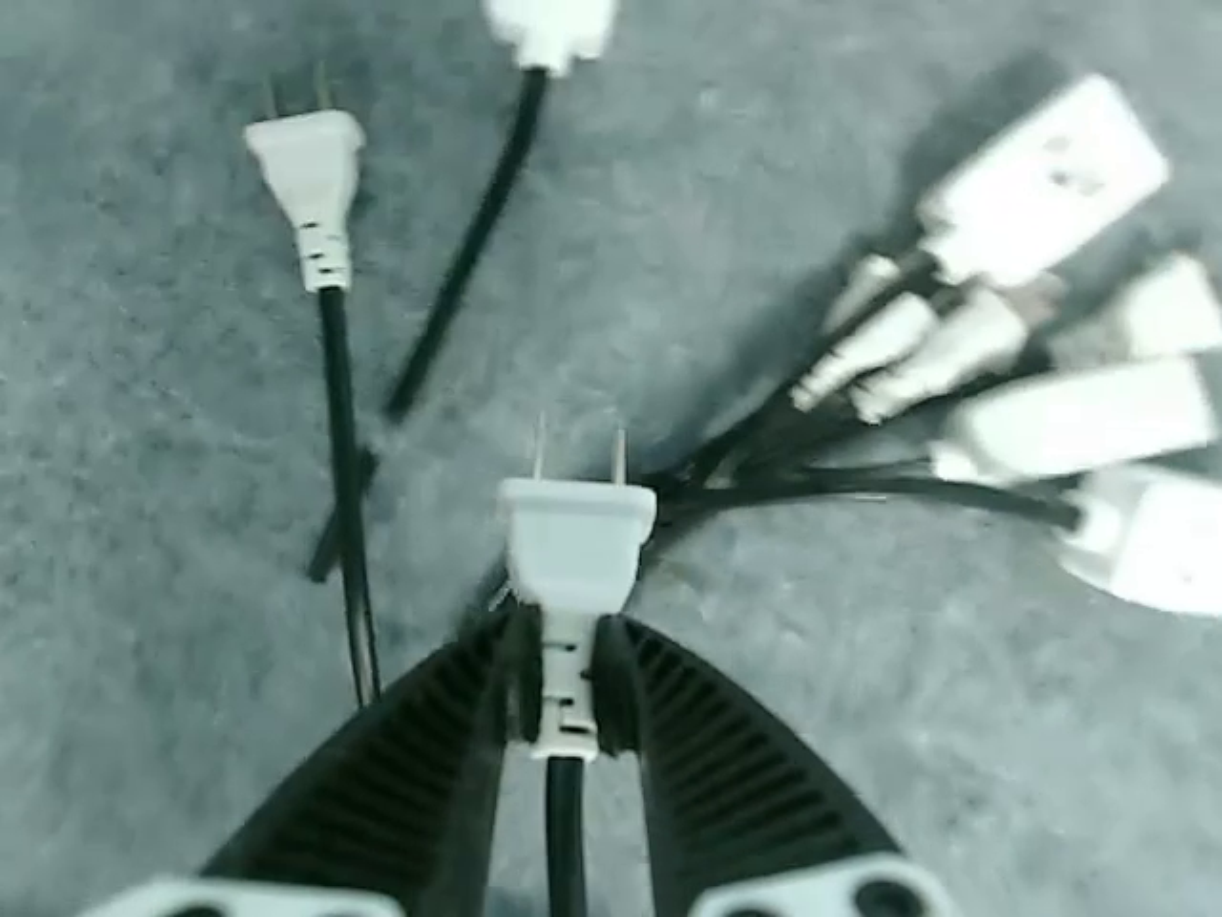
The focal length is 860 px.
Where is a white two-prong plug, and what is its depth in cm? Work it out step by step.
Pixel: (579, 533)
Endpoints: (578, 482), (578, 757)
Size in the image = 757 - 482 = 275 px
True size ≈ 4.0 cm
Distance = focal length × true size / size in the image = 860 × 4.0 / 275 = 12.5 cm
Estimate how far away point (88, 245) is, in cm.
20.2
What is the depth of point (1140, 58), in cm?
21.5
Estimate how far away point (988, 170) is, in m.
0.195
